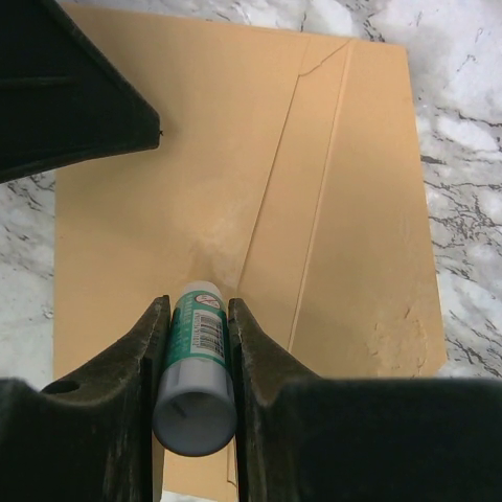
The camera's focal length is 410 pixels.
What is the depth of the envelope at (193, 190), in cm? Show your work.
Actual size ~ 15.2 cm
Edge pixels: (57, 190), (424, 192)
Size in pixels = sqrt((424 - 57)**2 + (192 - 190)**2) = 367 px
Distance = focal length * actual size / size in pixels = 410 * 15.2 / 367 = 17.0 cm
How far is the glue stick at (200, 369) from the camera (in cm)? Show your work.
Actual size ~ 1.6 cm
Edge pixels: (164, 369), (230, 369)
Size in pixels = 230 - 164 = 66 px
Distance = focal length * actual size / size in pixels = 410 * 1.6 / 66 = 9.9 cm
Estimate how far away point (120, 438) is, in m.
0.070
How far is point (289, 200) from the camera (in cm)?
16.7
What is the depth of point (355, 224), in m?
0.166
